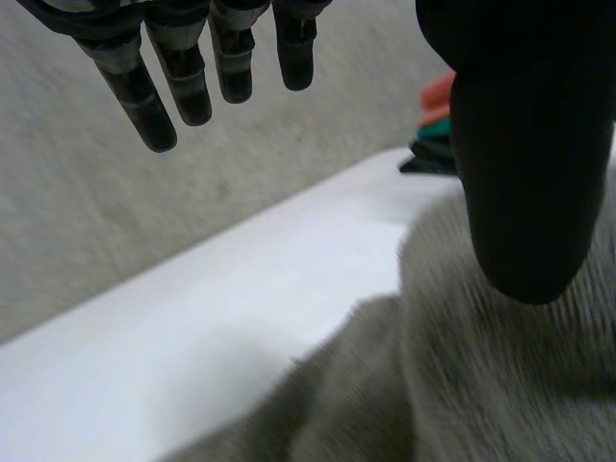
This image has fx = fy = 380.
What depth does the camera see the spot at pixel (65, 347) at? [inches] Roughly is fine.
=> 17 inches.
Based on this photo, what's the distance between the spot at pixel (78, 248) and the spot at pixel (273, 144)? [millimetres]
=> It's about 390 millimetres.
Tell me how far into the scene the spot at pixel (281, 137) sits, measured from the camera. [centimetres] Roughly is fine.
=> Roughly 76 centimetres.
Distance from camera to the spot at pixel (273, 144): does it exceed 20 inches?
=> yep
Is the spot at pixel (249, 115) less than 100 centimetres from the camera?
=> yep
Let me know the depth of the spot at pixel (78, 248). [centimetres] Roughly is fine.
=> It's about 57 centimetres away.
